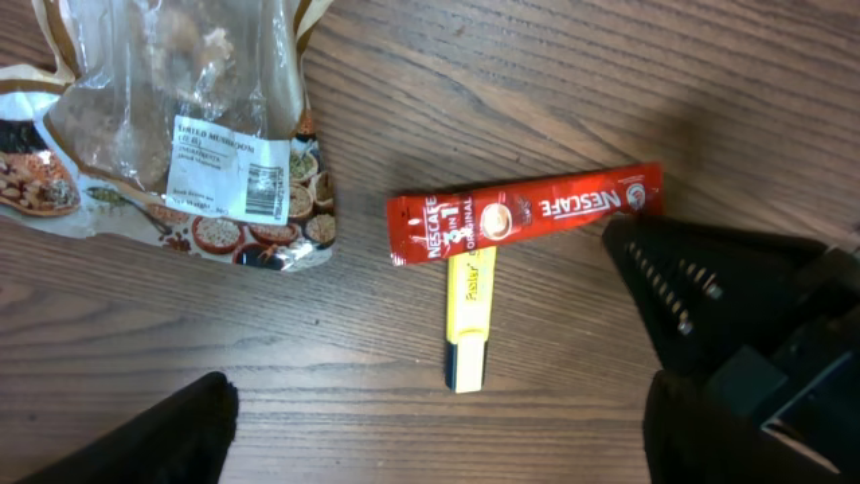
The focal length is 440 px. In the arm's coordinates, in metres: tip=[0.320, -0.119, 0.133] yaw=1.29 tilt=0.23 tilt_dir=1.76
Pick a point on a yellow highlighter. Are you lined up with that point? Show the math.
Yellow highlighter: pixel (470, 266)
Spot straight below the gripper: (374, 214)
Gap right in the picture ≈ 0.049 m
Gap up in the picture ≈ -0.028 m
Picture right, in the arm's axes = (cos(yaw), sin(yaw)) = (cos(1.29), sin(1.29)) = (0.277, 0.961)
Picture up, in the arm's axes = (-sin(yaw), cos(yaw)) = (-0.961, 0.277)
Move = gap right × picture right + gap up × picture up = 0.049 × (0.277, 0.961) + (-0.028) × (-0.961, 0.277) = (0.040, 0.039) m
Goal = tip + move = (0.320, -0.119) + (0.040, 0.039) = (0.360, -0.080) m
Distance to move = √(0.040² + 0.039²) = 0.056 m
Lined up (within 0.02 m)? 0.056 ≥ 0.02, so no
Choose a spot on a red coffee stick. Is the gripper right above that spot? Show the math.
Red coffee stick: pixel (444, 226)
Spot straight below the gripper: (374, 214)
Gap right in the picture ≈ 0.031 m
Gap up in the picture ≈ 0.000 m
Picture right, in the arm's axes = (cos(yaw), sin(yaw)) = (cos(1.29), sin(1.29)) = (0.277, 0.961)
Picture up, in the arm's axes = (-sin(yaw), cos(yaw)) = (-0.961, 0.277)
Move = gap right × picture right + gap up × picture up = 0.031 × (0.277, 0.961) + 0.000 × (-0.961, 0.277) = (0.009, 0.030) m
Goal = tip + move = (0.320, -0.119) + (0.009, 0.030) = (0.329, -0.089) m
Distance to move = √(0.009² + 0.030²) = 0.031 m
Lined up (within 0.02 m)? 0.031 ≥ 0.02, so no
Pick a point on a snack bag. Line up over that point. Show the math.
Snack bag: pixel (159, 148)
Spot straight below the gripper: (374, 214)
Gap right in the picture ≈ -0.085 m
Gap up in the picture ≈ 0.039 m
Picture right, in the arm's axes = (cos(yaw), sin(yaw)) = (cos(1.29), sin(1.29)) = (0.277, 0.961)
Picture up, in the arm's axes = (-sin(yaw), cos(yaw)) = (-0.961, 0.277)
Move = gap right × picture right + gap up × picture up = -0.085 × (0.277, 0.961) + 0.039 × (-0.961, 0.277) = (-0.061, -0.071) m
Goal = tip + move = (0.320, -0.119) + (-0.061, -0.071) = (0.259, -0.190) m
Distance to move = √((-0.061)² + (-0.071)²) = 0.094 m
Lined up before moving (within 0.02 m)? 0.094 ≥ 0.02, so no
